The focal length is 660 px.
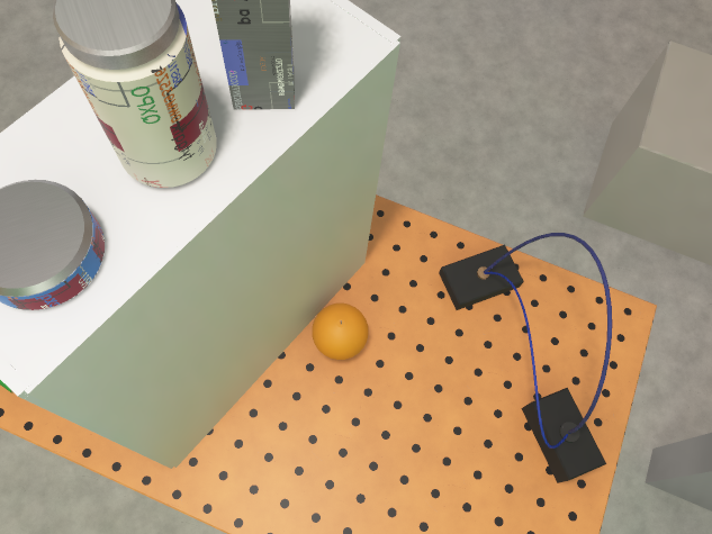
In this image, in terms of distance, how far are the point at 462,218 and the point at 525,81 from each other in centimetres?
57.3

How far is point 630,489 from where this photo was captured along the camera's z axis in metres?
1.71

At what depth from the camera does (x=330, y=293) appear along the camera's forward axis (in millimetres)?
932

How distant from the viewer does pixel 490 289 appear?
94.9 cm

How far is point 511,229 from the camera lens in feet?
6.49

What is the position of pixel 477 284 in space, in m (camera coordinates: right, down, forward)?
(0.176, 0.026, 0.950)

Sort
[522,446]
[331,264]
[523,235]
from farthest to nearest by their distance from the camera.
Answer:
[523,235], [522,446], [331,264]

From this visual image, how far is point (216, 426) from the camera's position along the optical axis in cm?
88.2

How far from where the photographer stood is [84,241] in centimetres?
43.0

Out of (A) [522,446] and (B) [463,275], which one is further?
(B) [463,275]

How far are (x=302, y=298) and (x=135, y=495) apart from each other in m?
1.09

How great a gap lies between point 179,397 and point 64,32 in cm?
41.9

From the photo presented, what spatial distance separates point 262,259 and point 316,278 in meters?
0.21

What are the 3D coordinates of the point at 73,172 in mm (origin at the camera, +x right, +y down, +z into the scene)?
(-209, -70, 487)

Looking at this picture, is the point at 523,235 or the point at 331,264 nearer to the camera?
the point at 331,264

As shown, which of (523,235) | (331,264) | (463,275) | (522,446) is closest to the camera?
(331,264)

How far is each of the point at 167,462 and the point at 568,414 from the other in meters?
0.52

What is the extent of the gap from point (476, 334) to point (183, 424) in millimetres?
428

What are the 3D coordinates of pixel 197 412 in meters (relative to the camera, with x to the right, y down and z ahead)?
(-0.186, 0.170, 0.770)

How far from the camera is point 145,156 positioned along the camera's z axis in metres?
0.44

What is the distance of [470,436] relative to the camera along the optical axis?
0.89 meters

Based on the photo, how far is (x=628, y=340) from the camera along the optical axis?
959 millimetres
